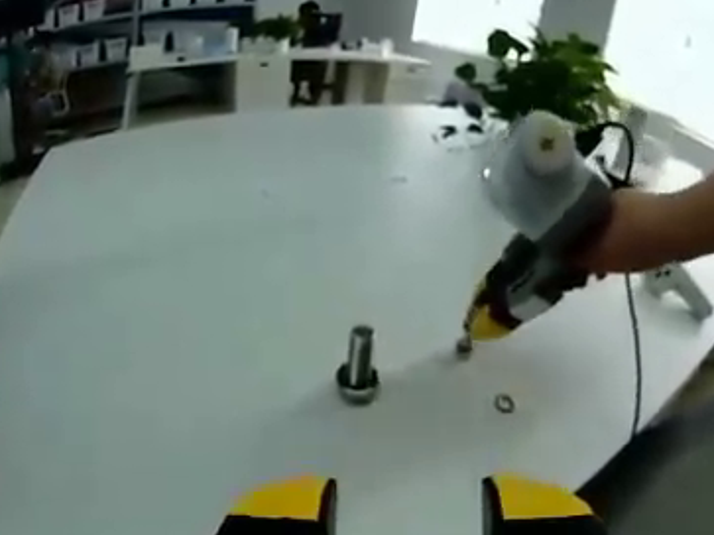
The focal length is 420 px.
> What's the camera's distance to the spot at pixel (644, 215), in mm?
Around 239 millimetres
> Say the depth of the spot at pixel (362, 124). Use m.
Around 1.084 metres
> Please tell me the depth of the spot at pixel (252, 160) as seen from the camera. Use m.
Around 0.791 metres
